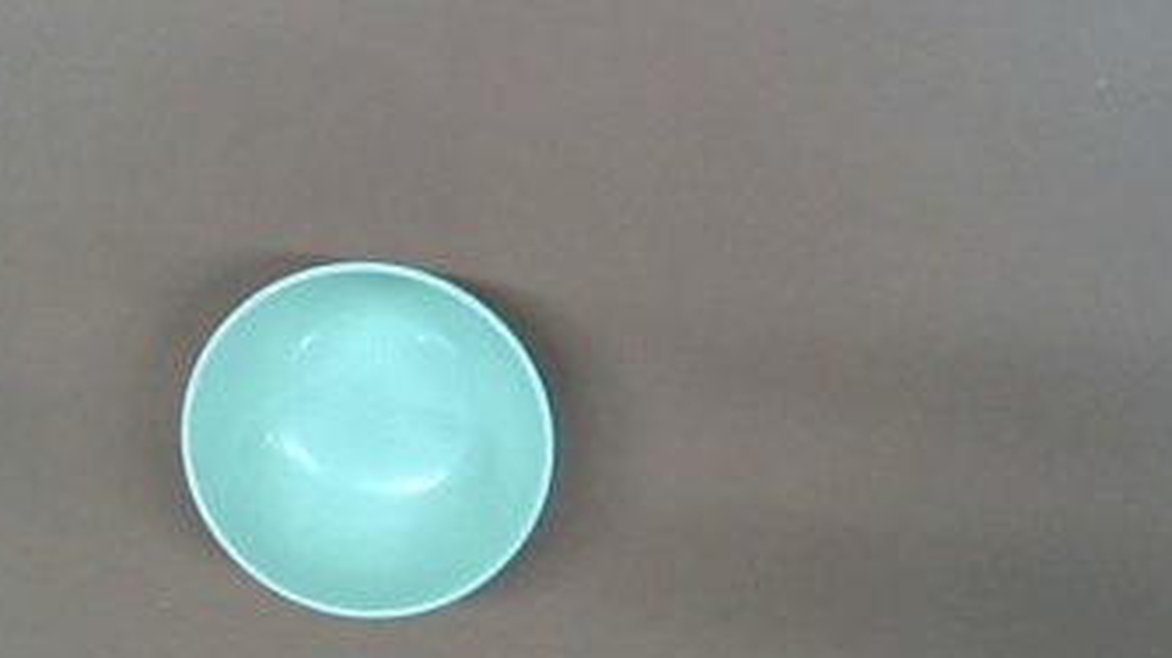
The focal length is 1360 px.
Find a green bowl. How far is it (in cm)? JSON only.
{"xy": [365, 418], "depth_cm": 54.2}
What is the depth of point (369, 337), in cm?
53.4
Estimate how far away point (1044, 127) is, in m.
0.51
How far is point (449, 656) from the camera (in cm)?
56.8
